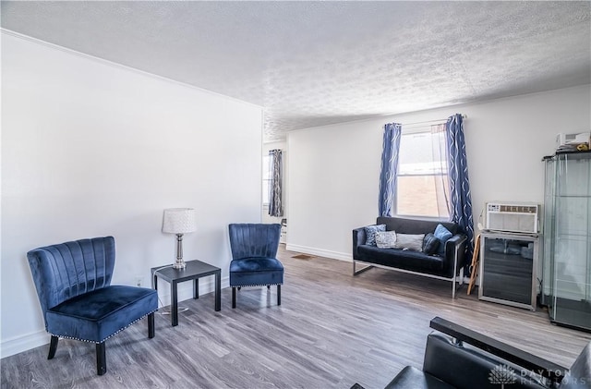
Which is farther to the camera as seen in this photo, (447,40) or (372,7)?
(447,40)

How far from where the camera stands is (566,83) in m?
3.37

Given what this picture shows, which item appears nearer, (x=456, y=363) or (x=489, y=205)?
(x=456, y=363)

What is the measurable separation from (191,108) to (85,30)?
1388 millimetres

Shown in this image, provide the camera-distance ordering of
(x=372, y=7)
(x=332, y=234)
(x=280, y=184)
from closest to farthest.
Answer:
(x=372, y=7) < (x=332, y=234) < (x=280, y=184)

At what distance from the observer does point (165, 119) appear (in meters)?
3.37

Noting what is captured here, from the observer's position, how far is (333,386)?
2.02 metres

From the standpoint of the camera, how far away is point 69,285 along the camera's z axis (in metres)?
2.35

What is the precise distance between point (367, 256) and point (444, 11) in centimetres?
320

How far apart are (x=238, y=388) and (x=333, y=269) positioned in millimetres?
3083

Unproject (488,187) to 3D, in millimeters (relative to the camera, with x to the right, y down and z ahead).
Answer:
(2704, -104, 4055)

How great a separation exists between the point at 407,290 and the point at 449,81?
2694 mm

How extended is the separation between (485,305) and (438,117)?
106 inches

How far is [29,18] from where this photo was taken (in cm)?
214

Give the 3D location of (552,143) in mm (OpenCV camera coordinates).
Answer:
(3217, -635, 3611)

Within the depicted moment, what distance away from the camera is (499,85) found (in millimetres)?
3434

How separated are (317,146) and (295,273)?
2.56m

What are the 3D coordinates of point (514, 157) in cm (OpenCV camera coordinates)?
(293, -49, 385)

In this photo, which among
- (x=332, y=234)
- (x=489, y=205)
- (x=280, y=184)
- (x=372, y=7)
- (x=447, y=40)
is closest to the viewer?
(x=372, y=7)

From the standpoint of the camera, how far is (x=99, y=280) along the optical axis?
8.53ft

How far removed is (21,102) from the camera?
2404 millimetres

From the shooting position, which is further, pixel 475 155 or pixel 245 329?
pixel 475 155

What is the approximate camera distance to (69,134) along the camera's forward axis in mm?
2660
